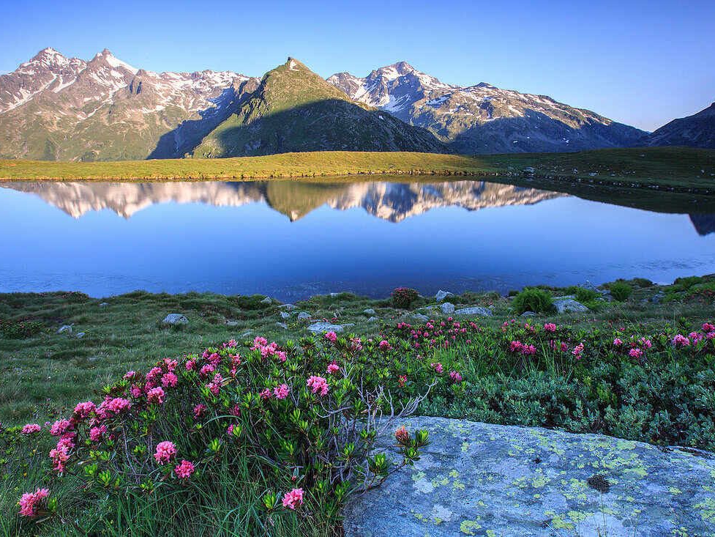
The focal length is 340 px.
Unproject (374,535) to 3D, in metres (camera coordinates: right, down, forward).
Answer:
(0.11, 1.71, 2.17)

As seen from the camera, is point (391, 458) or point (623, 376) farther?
point (623, 376)

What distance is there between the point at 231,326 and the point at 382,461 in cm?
1445

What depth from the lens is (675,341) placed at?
12.7ft

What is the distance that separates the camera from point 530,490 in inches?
91.1

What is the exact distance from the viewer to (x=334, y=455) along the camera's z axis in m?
2.71

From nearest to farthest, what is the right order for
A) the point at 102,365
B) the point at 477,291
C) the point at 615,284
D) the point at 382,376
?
the point at 382,376, the point at 102,365, the point at 615,284, the point at 477,291

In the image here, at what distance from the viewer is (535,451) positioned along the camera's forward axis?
8.88 feet

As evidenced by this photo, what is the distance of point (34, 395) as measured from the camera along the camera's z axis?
7.76 metres

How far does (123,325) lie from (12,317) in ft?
17.9

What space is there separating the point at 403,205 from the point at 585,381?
54338 mm

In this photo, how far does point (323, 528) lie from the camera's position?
2282mm

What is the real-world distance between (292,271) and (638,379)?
24.0 metres

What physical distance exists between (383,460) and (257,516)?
3.06 feet

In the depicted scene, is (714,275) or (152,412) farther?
(714,275)

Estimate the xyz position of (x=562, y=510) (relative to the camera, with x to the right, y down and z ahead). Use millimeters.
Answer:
(1302, 1537, 2099)

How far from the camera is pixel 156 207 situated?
5567cm

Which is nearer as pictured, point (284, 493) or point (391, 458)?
point (284, 493)

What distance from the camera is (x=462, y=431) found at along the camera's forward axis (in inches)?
124

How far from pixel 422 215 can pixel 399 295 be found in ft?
104

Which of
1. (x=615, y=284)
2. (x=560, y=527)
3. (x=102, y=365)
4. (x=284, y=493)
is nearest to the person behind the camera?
(x=560, y=527)

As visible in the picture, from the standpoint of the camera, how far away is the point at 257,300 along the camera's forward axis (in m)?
19.6

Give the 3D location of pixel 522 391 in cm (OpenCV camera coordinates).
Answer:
(186, 138, 373)
